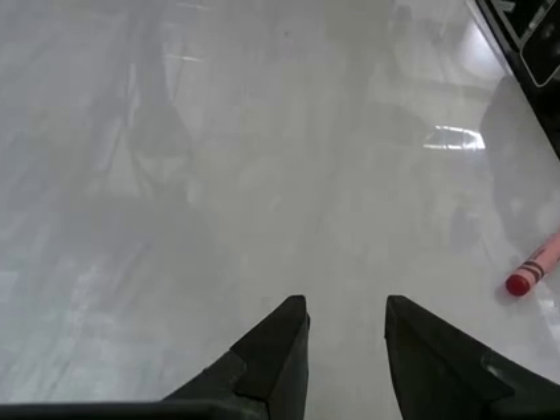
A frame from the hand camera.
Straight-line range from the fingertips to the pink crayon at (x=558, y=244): 13 centimetres.
